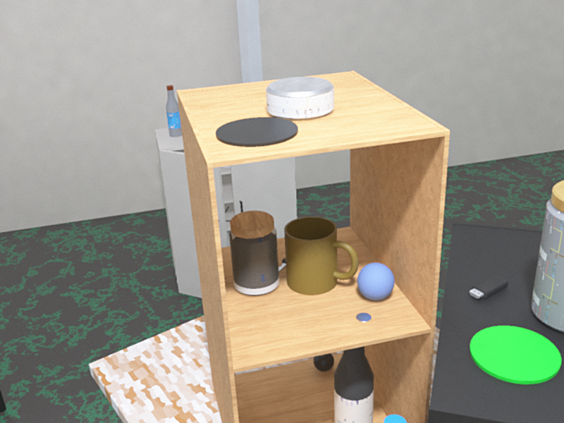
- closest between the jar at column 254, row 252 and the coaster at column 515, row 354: The coaster.
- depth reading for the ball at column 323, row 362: 114 centimetres.
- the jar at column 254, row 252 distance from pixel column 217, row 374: 23 centimetres.
